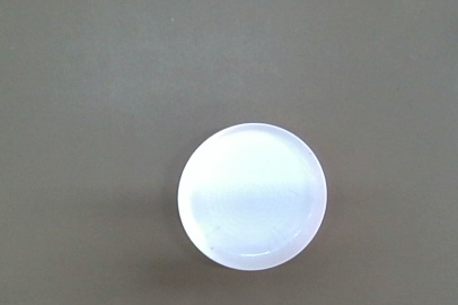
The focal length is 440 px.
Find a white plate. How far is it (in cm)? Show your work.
Location: (252, 185)
Endpoints: (199, 249), (304, 144)
Size in pixels = sqrt((304 - 199)^2 + (249 - 144)^2) = 148 px
Physical size: about 18.5 cm
Distance = focal length * physical size / size in pixels = 440 * 18.5 / 148 = 55.0 cm
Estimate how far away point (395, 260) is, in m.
0.584
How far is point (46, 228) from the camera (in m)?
0.559
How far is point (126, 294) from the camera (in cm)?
58.0
